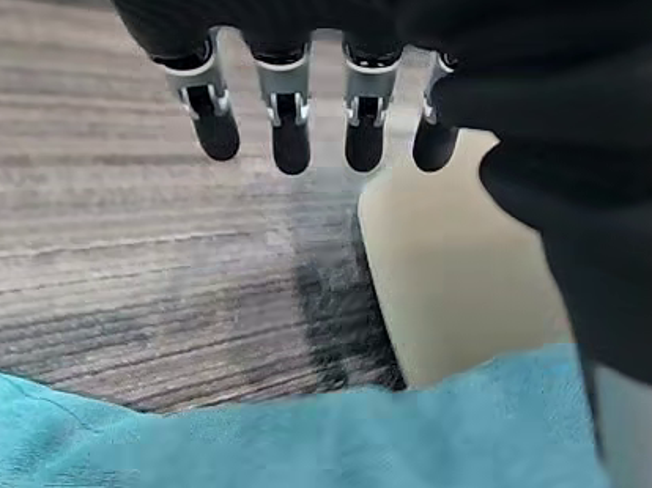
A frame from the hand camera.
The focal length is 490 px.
Depth to the point at (648, 425), please.
Answer:
Around 0.063 metres
depth from camera for the point at (630, 342)
Answer:
Around 0.061 metres
Next, the distance between the point at (638, 353) and the point at (512, 177).
Answer:
Around 0.028 metres
